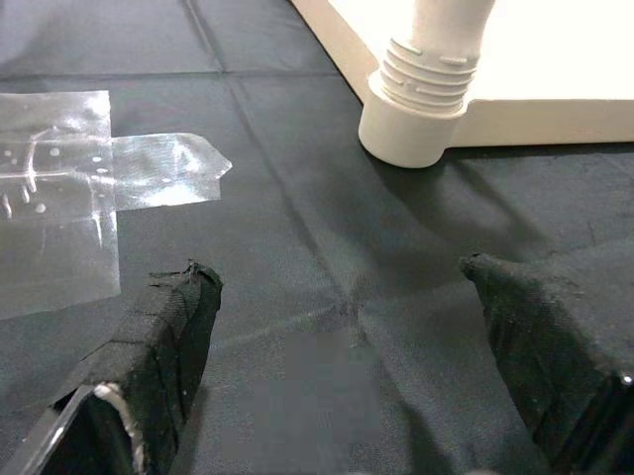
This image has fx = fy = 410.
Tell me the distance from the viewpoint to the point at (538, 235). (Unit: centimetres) ~21.8 cm.
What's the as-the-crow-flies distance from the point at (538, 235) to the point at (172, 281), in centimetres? ~20.0 cm.
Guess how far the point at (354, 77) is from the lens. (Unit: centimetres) ~28.4 cm.
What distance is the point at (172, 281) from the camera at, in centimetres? ~8.4 cm.
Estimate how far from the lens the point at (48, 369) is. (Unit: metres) ~0.134 m.
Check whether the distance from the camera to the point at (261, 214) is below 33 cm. Yes.
